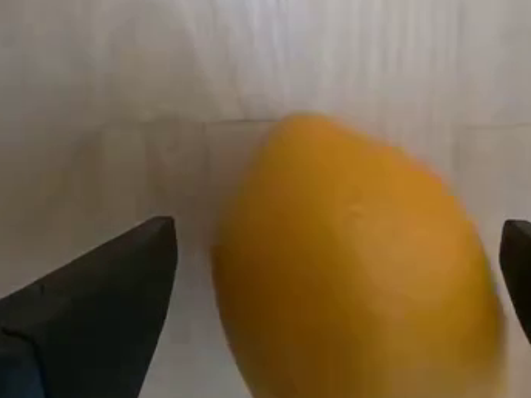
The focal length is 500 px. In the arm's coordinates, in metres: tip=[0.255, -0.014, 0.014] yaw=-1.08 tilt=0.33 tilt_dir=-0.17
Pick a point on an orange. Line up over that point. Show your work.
Orange: pixel (360, 304)
Spot straight below the gripper: (344, 241)
Error right in the picture: about -0.005 m, ignoring height (the point only appears right of the landing spot because of the viewpoint)
Error up in the picture: about -0.004 m
Picture right, in the arm's axes = (cos(yaw), sin(yaw)) = (cos(-1.08), sin(-1.08)) = (0.471, -0.882)
Picture up, in the arm's axes = (-sin(yaw), cos(yaw)) = (0.882, 0.471)
Move = error right * picture right + error up * picture up = -0.005 * (0.471, -0.882) + (-0.004) * (0.882, 0.471) = (-0.006, 0.003) m
Goal = tip + move = (0.255, -0.014) + (-0.006, 0.003) = (0.249, -0.011) m
Length of the move = sqrt((-0.006)^2 + 0.003^2) = 0.007 m
Lined up already (within 0.02 m)? 0.007 < 0.02, so yes
